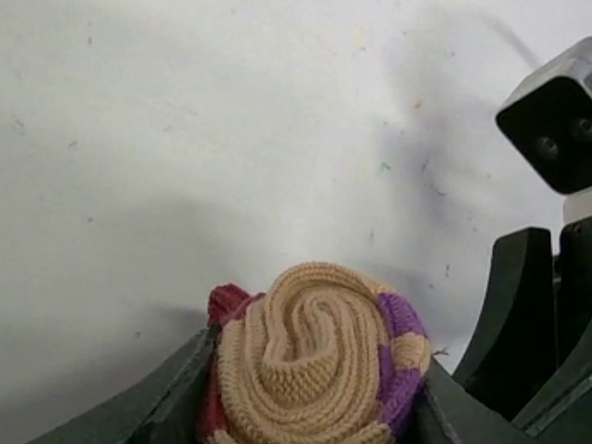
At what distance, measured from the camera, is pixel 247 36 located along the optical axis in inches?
8.89

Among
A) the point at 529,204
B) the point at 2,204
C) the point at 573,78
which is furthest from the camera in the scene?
the point at 529,204

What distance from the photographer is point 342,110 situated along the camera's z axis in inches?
10.26

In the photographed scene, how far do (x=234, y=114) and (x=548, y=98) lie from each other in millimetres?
104

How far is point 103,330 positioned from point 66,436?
0.320ft

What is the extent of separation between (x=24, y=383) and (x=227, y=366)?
0.240ft

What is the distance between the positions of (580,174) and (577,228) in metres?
0.028

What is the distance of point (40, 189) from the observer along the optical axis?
173 mm

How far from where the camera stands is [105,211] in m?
0.186

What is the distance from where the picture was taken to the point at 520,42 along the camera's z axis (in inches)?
14.91

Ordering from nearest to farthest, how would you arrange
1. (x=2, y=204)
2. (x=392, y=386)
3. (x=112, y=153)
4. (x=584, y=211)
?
(x=392, y=386), (x=2, y=204), (x=112, y=153), (x=584, y=211)

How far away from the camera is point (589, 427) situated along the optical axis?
15.1 centimetres

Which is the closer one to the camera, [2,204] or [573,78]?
[2,204]

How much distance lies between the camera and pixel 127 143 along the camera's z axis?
19.1 centimetres

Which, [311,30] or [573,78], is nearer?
[573,78]

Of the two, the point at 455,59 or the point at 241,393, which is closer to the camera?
the point at 241,393

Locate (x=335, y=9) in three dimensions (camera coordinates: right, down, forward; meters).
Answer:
(0.015, -0.080, 0.259)

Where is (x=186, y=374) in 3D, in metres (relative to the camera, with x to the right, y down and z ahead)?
(-0.019, 0.026, 0.115)

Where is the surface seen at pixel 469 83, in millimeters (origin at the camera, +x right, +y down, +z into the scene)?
(87, -69, 335)

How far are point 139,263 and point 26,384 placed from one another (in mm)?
44

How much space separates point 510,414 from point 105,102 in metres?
0.147

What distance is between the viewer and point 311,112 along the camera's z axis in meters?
0.248

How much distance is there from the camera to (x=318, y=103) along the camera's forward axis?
251 millimetres
